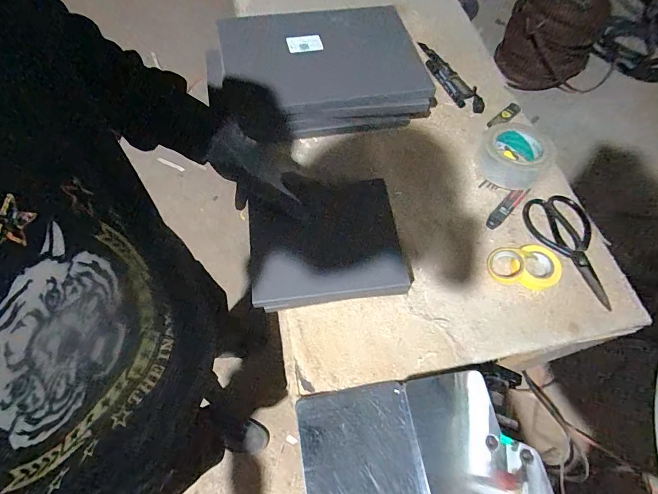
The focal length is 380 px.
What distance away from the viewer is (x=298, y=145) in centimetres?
65.6

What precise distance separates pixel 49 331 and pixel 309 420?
1.016 feet

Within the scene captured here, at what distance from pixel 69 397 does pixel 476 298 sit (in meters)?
0.480

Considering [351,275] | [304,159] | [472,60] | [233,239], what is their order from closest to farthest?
[351,275] < [304,159] < [472,60] < [233,239]

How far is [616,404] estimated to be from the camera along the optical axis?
121.1cm

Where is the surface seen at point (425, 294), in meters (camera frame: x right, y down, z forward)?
(0.136, 0.067, 0.539)

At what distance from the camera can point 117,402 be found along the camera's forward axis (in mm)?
319

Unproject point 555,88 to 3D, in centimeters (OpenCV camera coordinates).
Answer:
(114.8, -80.0, 192.9)

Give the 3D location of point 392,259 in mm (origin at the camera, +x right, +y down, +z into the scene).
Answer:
(85, 17, 508)

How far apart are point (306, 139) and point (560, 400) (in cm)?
129.9

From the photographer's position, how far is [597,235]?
59.2 cm

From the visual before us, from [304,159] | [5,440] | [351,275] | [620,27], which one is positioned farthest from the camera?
[620,27]

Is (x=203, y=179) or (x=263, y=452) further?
(x=203, y=179)

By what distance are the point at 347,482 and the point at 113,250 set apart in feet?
1.160

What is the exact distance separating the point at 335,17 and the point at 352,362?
596 millimetres

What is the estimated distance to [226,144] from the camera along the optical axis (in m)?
0.462

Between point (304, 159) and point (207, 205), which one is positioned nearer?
point (304, 159)

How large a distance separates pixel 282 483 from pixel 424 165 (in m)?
1.108

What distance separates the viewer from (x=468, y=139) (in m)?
0.670

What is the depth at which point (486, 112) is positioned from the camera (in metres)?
0.706

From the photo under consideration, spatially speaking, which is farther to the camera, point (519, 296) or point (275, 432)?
point (275, 432)

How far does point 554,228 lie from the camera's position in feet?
1.955

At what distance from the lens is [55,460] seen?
10.06 inches
